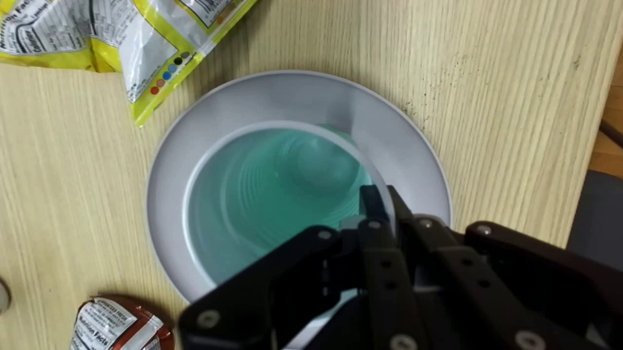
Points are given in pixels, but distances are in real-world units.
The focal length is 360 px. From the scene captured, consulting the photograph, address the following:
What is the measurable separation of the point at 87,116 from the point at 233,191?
196mm

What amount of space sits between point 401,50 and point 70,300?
1.305 feet

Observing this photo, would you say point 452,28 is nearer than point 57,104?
Yes

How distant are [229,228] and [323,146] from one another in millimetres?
100

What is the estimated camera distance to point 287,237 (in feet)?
0.73

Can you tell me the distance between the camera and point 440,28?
0.26 m

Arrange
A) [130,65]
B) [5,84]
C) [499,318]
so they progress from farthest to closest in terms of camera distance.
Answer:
[5,84] > [130,65] > [499,318]

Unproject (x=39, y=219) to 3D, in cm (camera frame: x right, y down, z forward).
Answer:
(-26.1, 4.2, 33.9)

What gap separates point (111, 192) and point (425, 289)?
1.021 ft

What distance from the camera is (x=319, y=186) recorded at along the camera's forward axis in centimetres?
26.5

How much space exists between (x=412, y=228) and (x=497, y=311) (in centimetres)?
5.0

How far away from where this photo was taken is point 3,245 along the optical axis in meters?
0.35

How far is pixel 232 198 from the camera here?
19.3cm

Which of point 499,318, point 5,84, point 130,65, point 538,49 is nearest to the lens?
point 499,318

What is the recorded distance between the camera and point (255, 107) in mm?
292

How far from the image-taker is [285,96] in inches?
11.29

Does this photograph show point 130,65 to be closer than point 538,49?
Yes

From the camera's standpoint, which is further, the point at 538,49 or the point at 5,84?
the point at 5,84

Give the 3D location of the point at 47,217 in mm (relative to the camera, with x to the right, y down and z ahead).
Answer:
(-252, 40, 338)

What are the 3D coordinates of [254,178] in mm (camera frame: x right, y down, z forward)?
(-36, 2, 216)

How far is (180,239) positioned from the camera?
1.081 ft

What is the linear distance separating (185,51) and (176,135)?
3.17 inches

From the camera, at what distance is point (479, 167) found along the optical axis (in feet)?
0.96
